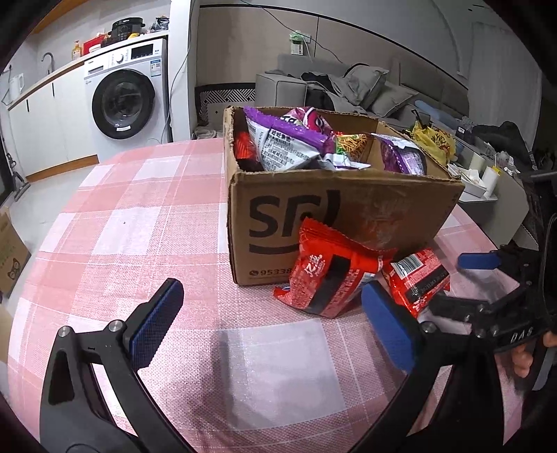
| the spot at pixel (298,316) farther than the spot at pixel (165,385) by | 61 mm |
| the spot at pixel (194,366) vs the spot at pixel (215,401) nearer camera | The spot at pixel (215,401) |
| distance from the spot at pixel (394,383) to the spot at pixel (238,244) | 181 mm |
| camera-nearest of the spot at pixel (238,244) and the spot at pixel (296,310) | The spot at pixel (238,244) |
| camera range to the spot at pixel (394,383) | 123 mm |
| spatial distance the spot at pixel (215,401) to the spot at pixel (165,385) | 43 mm |
